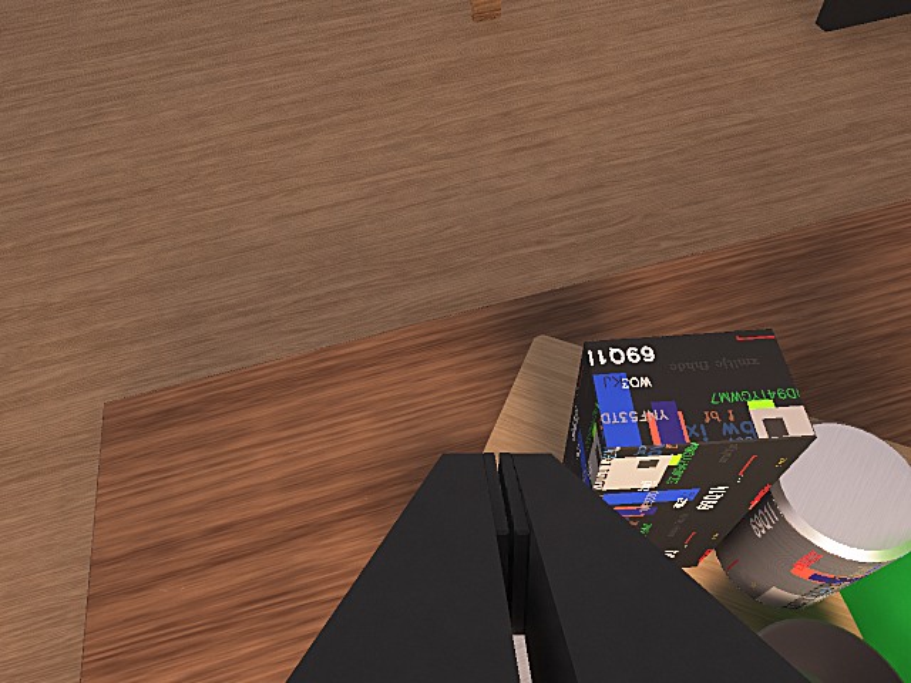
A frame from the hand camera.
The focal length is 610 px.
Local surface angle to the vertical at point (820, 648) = 28°
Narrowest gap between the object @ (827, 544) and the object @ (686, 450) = 1.3 cm
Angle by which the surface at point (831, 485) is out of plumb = 90°
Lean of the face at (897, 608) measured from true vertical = 0°
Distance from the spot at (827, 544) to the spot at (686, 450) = 10.9 cm
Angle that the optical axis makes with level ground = 55°
